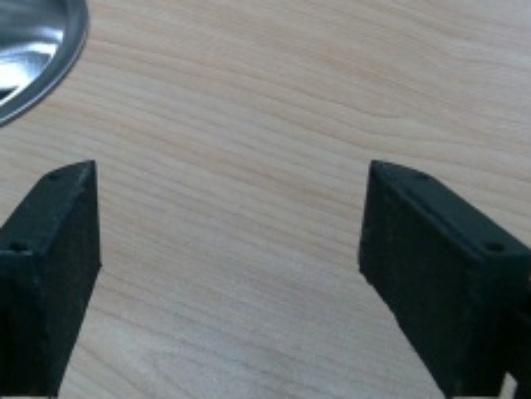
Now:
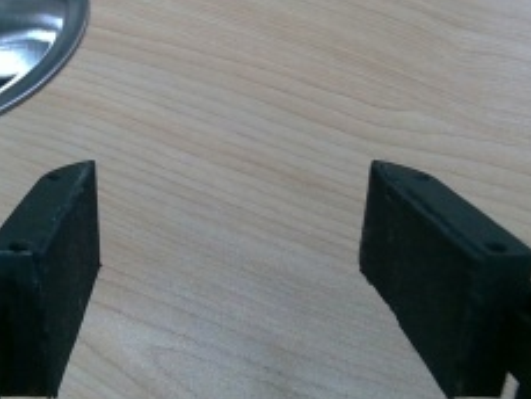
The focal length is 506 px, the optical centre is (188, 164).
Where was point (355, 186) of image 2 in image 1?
[351, 193]
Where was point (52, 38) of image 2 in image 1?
[52, 50]
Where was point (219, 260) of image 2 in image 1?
[216, 267]
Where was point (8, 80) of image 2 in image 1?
[9, 91]
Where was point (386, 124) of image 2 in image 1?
[380, 131]
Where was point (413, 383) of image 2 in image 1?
[409, 386]
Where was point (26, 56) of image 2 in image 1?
[27, 69]
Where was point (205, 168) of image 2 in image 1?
[202, 176]
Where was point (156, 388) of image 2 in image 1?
[155, 393]
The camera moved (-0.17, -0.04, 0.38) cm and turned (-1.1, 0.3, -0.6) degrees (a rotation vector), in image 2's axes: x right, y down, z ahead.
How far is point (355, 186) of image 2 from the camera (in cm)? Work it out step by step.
Same point in image 1: (351, 193)
Lens distortion: small
With the camera's turn undone = (351, 193) rotated by (1.1, -0.3, 0.6) degrees = (348, 185)
Shift in x = 348 - 355 = -7 px, too small to triangulate
Depth by eye ≈ 18.6 cm
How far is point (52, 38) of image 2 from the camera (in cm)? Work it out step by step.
Same point in image 1: (52, 50)
Lens distortion: small
With the camera's turn undone = (52, 50) rotated by (1.1, -0.3, 0.6) degrees = (50, 38)
Shift in x = 50 - 52 = -2 px, too small to triangulate
Depth by eye ≈ 22.5 cm
